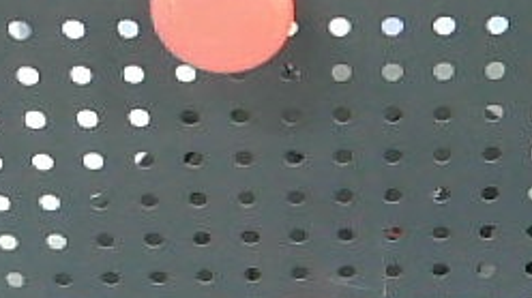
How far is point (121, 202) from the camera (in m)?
0.342
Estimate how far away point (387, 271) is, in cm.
35.9
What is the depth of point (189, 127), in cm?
33.0
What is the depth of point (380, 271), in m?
0.358
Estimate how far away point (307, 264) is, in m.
0.356
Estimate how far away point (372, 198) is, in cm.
34.4
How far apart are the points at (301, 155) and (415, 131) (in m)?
0.037
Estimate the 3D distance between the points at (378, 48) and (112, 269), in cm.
12.2
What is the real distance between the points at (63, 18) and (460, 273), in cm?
15.6
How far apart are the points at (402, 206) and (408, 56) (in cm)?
5.6
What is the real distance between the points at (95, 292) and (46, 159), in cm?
5.6
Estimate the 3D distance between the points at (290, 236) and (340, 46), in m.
0.073
